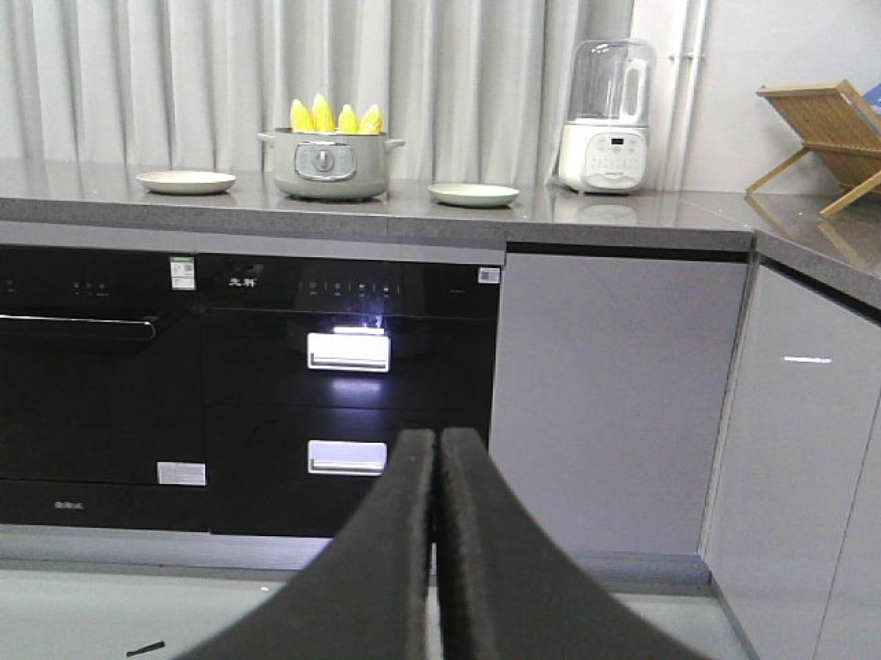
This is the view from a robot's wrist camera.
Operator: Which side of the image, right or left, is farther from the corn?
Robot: Right.
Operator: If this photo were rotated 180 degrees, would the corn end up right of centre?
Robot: Yes.
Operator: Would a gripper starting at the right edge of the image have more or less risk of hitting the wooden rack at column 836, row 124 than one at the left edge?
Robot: More.
